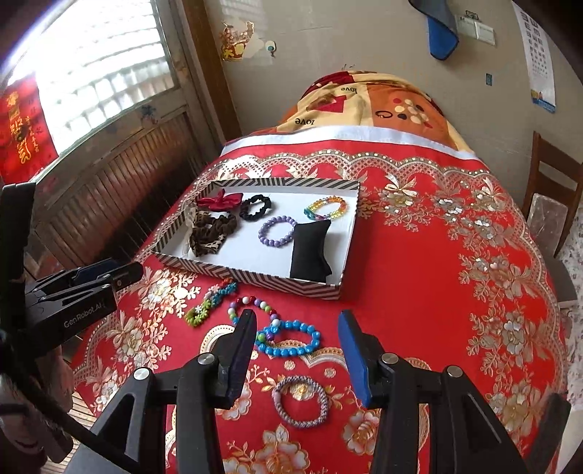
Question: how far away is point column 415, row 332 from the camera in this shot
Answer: That's 0.224 m.

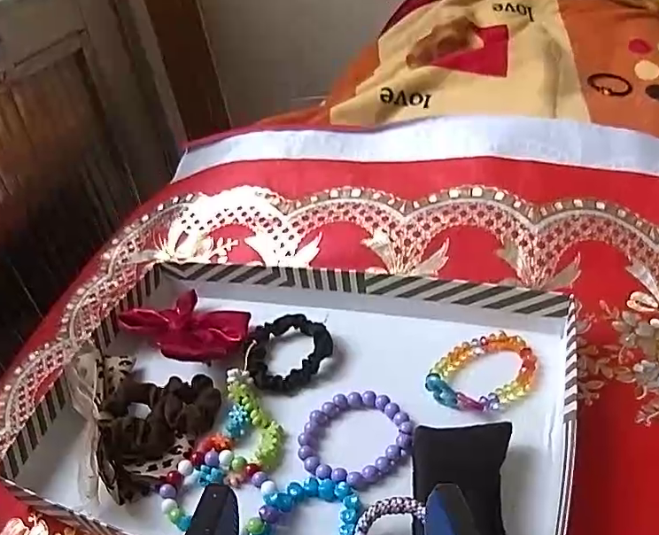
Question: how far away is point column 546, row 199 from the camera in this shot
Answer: That's 0.434 m.

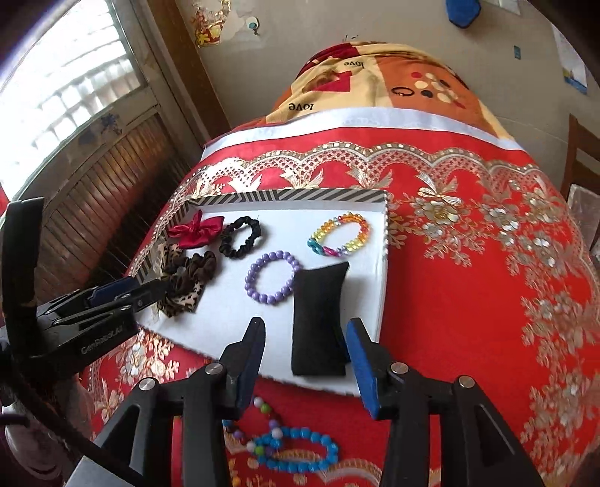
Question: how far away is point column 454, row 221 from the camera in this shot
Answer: That's 0.250 m.

